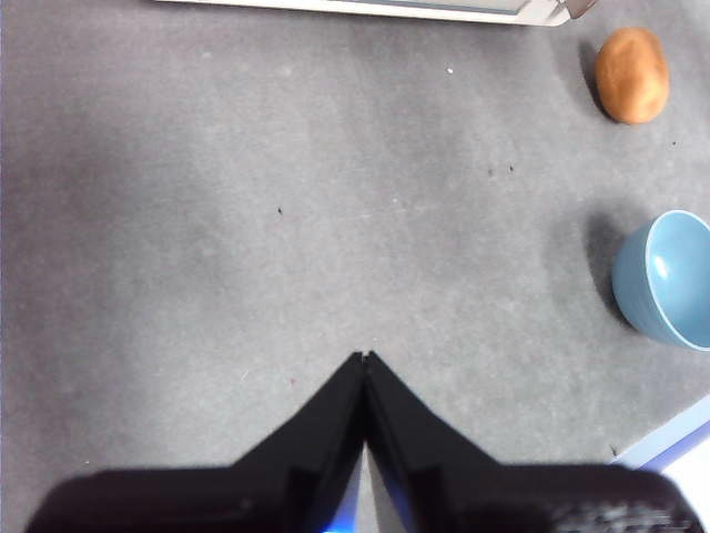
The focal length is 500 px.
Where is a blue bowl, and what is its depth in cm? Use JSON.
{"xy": [671, 281], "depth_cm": 47.4}
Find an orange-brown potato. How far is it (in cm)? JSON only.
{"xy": [631, 74], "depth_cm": 47.4}
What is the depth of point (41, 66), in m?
0.29
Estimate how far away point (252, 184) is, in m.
0.33
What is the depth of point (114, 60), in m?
0.31
